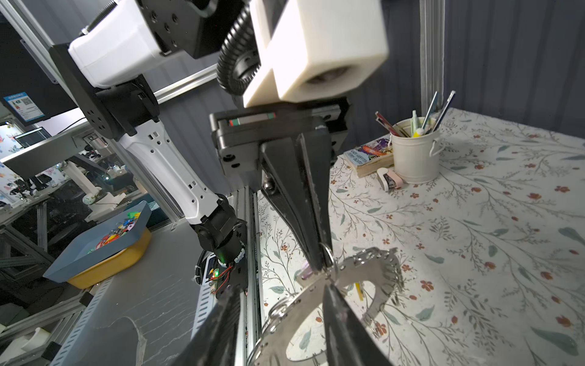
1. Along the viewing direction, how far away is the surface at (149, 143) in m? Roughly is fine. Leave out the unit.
0.35
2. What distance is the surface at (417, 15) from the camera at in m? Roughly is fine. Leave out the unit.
0.63
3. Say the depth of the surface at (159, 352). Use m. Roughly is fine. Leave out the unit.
0.39
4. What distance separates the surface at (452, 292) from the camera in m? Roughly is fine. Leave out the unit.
0.30
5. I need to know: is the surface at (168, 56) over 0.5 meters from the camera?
no
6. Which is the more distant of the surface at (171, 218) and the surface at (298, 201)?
surface at (171, 218)
